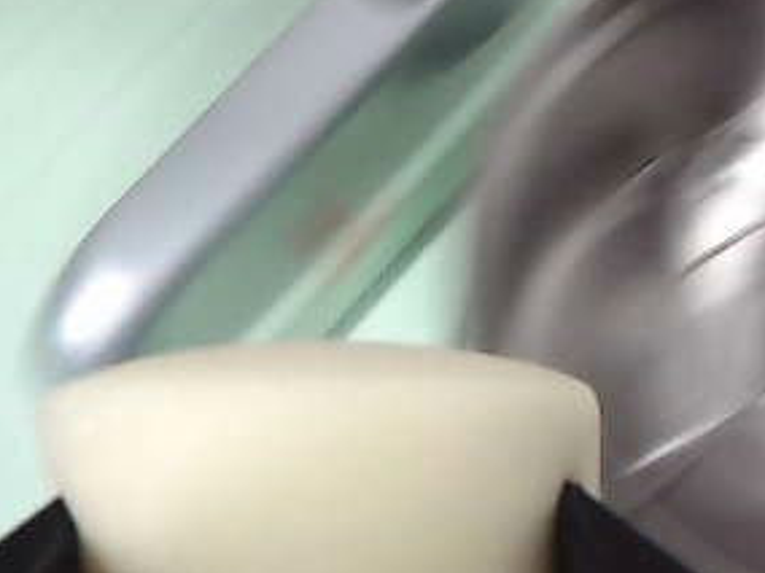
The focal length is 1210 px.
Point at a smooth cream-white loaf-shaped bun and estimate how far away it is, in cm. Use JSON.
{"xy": [313, 523], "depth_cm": 10.2}
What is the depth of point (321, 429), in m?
0.10
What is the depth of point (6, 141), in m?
0.29
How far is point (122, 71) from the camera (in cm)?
29.8
